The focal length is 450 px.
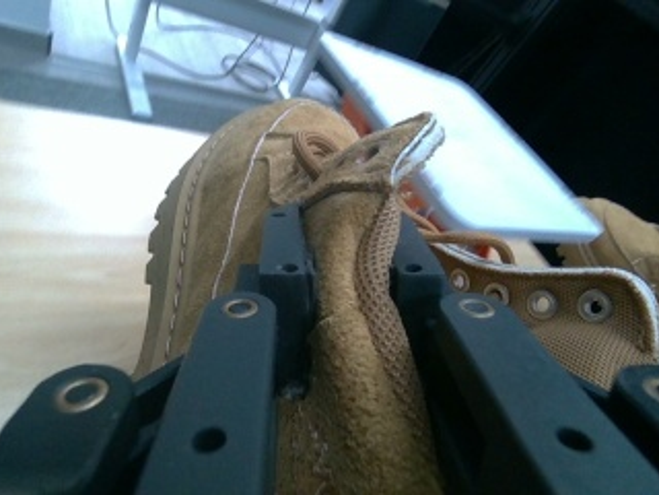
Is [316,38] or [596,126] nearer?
[596,126]

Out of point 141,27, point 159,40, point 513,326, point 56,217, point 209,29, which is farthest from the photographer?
point 209,29

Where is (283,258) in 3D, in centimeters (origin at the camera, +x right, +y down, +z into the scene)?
(-0.9, 0.2, 8.7)

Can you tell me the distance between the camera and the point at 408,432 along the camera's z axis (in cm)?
7.4

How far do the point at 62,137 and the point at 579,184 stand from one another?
4.864 feet

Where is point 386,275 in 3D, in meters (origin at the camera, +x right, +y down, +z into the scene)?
(0.011, 0.005, 0.088)

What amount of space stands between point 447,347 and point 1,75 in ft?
5.415

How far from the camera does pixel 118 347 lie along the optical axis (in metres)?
0.305

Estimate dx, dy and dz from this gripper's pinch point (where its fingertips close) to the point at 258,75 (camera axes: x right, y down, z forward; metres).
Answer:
(-0.348, -0.835, 2.055)

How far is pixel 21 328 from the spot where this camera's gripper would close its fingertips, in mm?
270

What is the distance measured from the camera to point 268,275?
0.270 feet

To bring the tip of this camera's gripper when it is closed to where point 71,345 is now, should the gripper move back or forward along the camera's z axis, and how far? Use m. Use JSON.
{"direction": "forward", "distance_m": 0.182}

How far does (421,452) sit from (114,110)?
1.634 meters

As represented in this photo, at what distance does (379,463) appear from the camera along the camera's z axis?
7.1 centimetres

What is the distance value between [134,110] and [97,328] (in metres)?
1.354

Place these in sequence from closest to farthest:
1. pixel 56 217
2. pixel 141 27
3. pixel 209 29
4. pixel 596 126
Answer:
pixel 56 217 < pixel 596 126 < pixel 141 27 < pixel 209 29

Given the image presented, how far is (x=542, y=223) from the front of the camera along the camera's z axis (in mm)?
386

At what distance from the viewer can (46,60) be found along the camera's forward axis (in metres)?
1.422

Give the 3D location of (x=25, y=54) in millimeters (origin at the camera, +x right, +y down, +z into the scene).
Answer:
(-989, -627, 1389)

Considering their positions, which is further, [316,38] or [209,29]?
[209,29]

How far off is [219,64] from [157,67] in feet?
1.148

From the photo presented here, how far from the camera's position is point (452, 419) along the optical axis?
7.2cm

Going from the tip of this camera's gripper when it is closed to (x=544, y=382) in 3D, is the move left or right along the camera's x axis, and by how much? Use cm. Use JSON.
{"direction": "right", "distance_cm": 3.0}

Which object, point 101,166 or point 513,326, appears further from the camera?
point 101,166

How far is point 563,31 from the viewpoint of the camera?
1.466m

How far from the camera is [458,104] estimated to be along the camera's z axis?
1.662 feet
